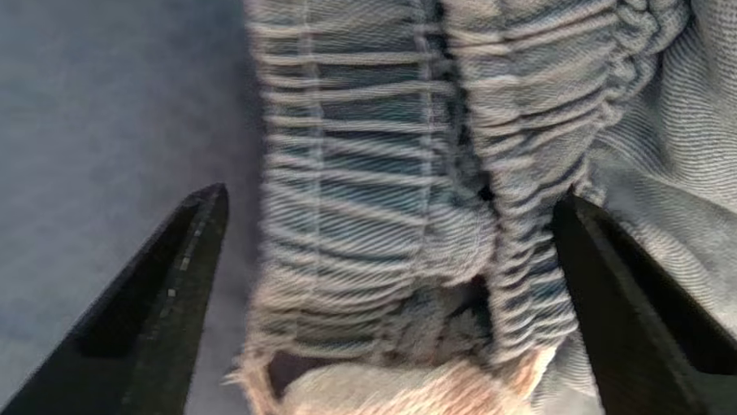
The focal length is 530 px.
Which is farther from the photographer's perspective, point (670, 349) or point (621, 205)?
point (621, 205)

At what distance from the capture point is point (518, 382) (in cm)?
13.8

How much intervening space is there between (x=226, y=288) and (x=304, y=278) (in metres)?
0.056

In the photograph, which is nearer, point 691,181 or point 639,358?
point 639,358

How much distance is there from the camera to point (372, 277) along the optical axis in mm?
119

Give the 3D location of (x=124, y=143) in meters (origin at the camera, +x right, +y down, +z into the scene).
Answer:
(-0.065, -0.017, 0.138)

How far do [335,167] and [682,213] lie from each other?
0.103 meters

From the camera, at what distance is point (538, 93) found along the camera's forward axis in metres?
0.107

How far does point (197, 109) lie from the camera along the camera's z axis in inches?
5.62

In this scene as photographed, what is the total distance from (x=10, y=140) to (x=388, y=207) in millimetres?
96

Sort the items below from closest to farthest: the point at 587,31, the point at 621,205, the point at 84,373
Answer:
the point at 84,373 < the point at 587,31 < the point at 621,205

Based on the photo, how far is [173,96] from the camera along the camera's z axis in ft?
0.457

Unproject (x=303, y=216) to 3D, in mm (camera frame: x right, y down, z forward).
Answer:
(-14, 2, 112)

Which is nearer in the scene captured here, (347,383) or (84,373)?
(84,373)

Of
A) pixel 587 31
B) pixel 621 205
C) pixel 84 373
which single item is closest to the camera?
pixel 84 373

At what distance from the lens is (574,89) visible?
110mm

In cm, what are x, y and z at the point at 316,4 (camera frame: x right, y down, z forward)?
(-1.0, -3.9, 10.2)

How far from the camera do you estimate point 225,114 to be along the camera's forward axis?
146 millimetres

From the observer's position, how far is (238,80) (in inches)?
5.69

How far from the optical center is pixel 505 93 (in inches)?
4.14

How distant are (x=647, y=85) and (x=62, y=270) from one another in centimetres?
15.5

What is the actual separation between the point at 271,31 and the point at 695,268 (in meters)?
0.137

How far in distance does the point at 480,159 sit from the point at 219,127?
0.074 meters
